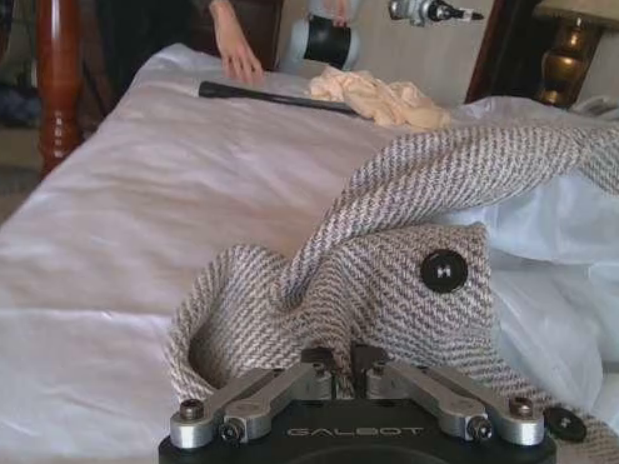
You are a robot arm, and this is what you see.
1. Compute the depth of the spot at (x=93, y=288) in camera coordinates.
32.6 centimetres from the camera.
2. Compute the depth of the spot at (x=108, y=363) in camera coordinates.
26.8 centimetres from the camera.
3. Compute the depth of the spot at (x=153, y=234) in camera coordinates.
40.9 centimetres from the camera.
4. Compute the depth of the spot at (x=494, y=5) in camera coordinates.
354.2 centimetres from the camera.
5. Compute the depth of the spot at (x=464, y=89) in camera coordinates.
381.2 centimetres from the camera.
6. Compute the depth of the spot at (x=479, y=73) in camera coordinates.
368.9 centimetres from the camera.
